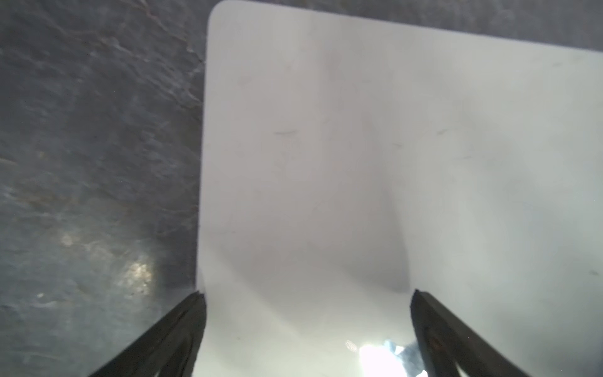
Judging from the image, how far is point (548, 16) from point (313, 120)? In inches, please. 9 inches
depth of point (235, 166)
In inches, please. 4 inches
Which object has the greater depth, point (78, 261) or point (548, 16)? Point (548, 16)
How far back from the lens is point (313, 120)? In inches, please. 4 inches
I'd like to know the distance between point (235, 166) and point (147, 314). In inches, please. 3 inches
